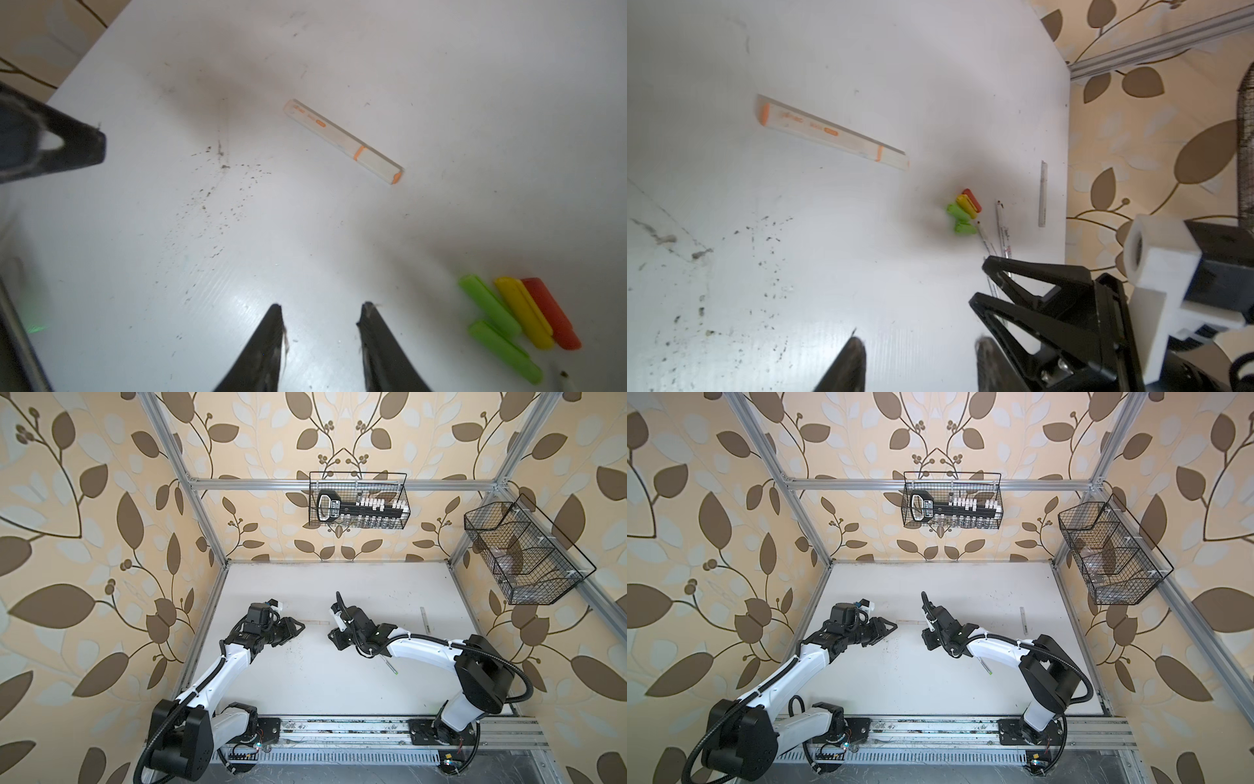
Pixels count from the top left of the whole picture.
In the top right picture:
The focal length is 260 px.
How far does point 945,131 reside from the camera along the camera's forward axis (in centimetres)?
32.3

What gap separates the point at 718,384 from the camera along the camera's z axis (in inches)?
5.67

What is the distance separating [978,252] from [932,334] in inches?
4.98

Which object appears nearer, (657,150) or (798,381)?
(657,150)

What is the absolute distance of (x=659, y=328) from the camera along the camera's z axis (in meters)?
0.126

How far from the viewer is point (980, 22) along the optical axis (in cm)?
39.2

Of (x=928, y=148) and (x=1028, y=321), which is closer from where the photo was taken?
(x=1028, y=321)

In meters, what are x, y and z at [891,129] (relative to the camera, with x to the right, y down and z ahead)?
(-0.050, -0.062, 0.256)

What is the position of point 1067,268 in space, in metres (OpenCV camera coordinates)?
(0.099, 0.054, 0.207)

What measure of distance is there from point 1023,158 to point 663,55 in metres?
0.484

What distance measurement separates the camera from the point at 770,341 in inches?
6.57

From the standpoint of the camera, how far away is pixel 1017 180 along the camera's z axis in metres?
0.482

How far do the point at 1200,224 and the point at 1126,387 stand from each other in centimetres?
9.5

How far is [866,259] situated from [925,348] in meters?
0.135

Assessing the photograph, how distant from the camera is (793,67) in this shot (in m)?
0.184

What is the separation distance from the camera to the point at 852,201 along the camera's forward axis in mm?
220

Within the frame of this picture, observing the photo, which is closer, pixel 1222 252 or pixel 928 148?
pixel 1222 252

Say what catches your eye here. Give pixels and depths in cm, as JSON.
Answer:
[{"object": "desk", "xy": [755, 295], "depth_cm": 16.1}]
